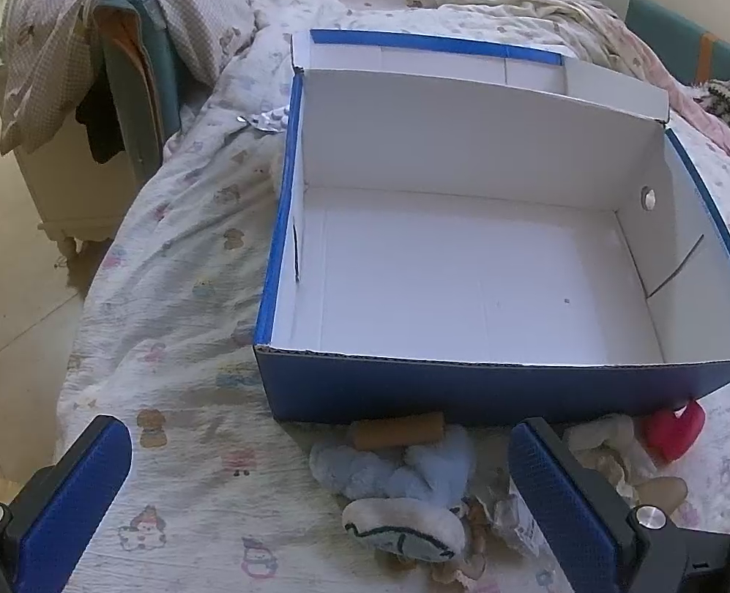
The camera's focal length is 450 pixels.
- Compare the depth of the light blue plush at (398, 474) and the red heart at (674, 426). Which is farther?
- The red heart.
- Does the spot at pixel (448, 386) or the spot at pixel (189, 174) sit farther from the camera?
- The spot at pixel (189, 174).
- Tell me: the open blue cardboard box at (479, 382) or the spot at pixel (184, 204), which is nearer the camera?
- The open blue cardboard box at (479, 382).
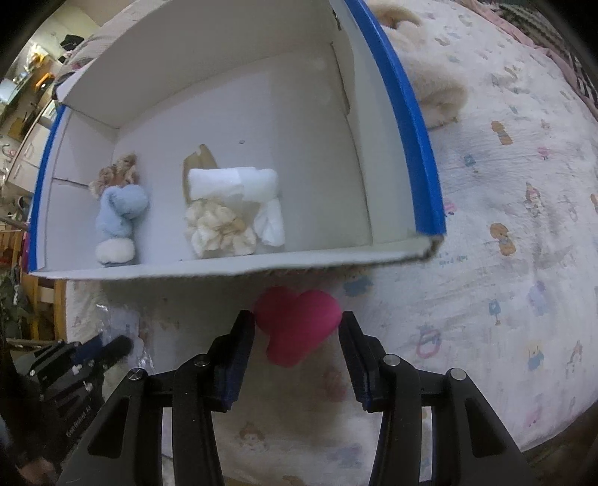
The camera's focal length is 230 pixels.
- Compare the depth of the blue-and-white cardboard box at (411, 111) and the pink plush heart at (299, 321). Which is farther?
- The pink plush heart.
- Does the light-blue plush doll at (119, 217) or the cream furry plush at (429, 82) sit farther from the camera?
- The light-blue plush doll.
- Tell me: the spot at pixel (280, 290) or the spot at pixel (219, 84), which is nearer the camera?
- The spot at pixel (280, 290).
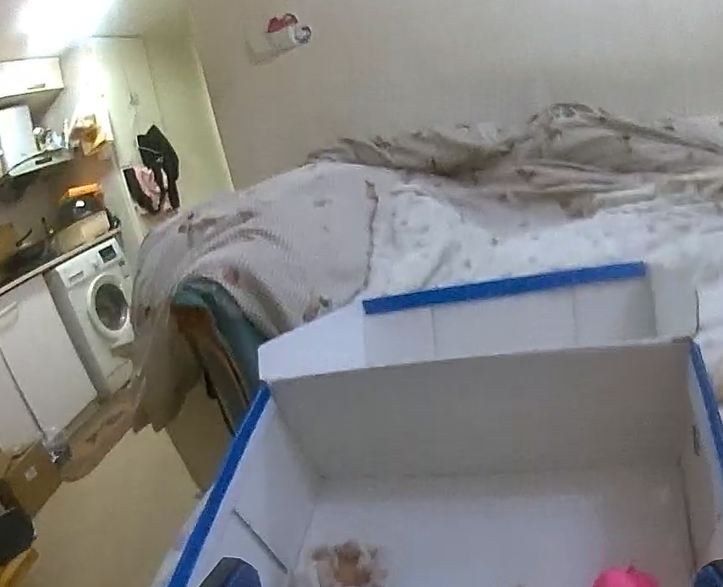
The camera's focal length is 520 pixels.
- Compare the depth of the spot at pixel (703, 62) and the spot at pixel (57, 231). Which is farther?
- The spot at pixel (57, 231).
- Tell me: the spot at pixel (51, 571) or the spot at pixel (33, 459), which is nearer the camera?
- The spot at pixel (51, 571).
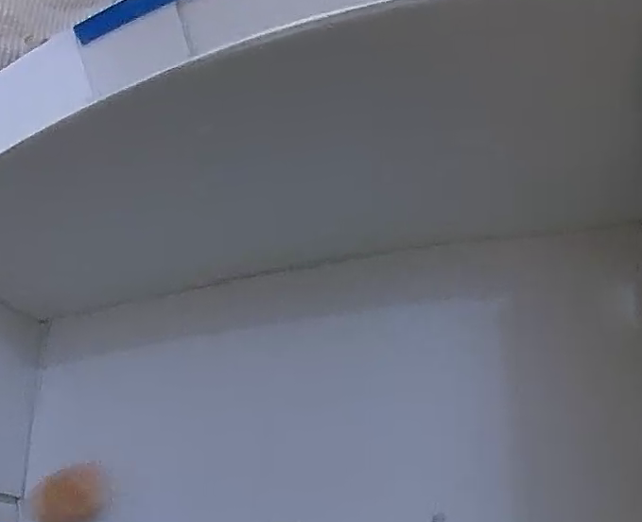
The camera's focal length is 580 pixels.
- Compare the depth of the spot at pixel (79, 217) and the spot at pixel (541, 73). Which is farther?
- The spot at pixel (79, 217).
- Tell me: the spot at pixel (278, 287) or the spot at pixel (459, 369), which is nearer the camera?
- The spot at pixel (459, 369).
